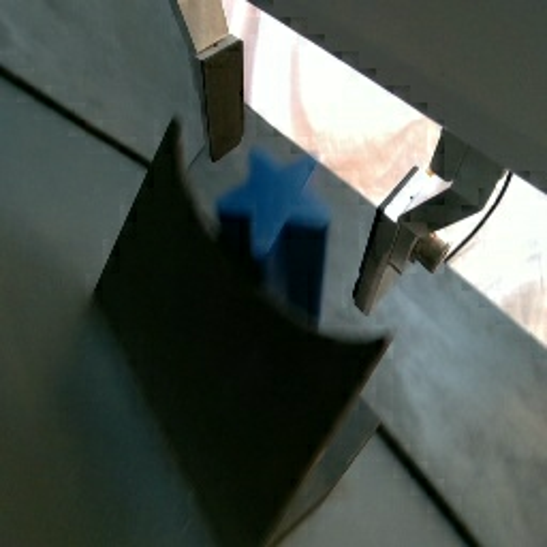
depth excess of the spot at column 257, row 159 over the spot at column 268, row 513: 0.03m
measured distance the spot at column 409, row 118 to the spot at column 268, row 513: 0.59m
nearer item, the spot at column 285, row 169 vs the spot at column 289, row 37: the spot at column 285, row 169
